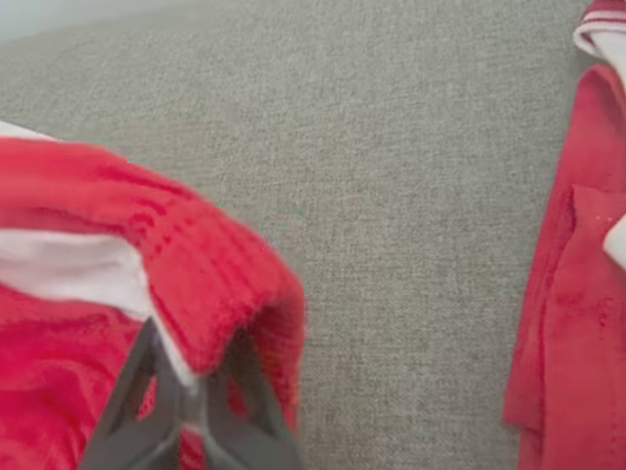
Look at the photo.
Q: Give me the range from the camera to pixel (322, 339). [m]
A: 0.173 meters.
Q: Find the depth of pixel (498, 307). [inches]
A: 6.7 inches.
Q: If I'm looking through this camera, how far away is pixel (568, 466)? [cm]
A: 12.9 centimeters.
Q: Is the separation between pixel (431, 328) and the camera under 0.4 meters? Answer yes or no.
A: Yes.
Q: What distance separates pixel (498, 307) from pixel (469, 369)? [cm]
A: 1.8 centimeters.
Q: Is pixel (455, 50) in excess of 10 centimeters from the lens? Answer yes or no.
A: Yes.
